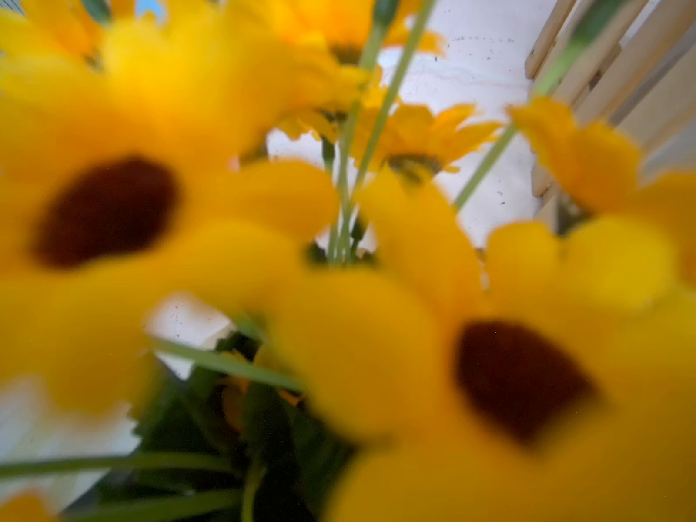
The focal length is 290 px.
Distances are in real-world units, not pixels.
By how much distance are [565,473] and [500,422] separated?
12 mm

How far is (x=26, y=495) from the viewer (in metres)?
0.060

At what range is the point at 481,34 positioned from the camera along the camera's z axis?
272mm

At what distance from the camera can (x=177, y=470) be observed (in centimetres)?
8.3

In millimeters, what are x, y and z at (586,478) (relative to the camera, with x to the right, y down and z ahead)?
(41, 35, 52)

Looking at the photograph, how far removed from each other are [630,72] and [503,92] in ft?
0.370

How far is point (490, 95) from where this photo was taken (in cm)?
23.4

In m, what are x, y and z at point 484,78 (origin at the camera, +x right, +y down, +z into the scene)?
(0.113, -0.143, 0.243)

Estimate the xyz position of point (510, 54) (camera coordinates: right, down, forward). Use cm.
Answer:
(14.3, -17.1, 25.7)

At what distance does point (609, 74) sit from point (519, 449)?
0.574 ft

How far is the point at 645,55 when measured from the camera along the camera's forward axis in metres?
0.125

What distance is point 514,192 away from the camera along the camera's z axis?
19.0 cm

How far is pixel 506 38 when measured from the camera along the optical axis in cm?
26.9

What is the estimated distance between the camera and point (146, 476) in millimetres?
70

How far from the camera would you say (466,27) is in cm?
27.8
